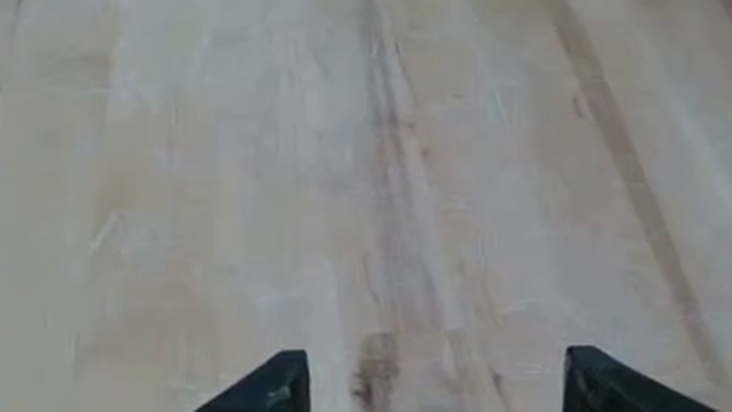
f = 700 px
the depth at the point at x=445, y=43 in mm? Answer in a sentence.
I'd estimate 358 millimetres.
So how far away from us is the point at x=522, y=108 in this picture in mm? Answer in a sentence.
It's about 335 millimetres away.
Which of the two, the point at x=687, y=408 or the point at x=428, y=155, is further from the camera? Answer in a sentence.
The more distant is the point at x=428, y=155.
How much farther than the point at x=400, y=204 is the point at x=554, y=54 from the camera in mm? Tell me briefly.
Approximately 77 millimetres.
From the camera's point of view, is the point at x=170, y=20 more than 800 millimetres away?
no
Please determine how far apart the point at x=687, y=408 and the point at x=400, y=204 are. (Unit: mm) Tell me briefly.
roughly 207 millimetres
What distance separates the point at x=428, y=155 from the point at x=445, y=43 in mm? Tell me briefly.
About 79 millimetres.
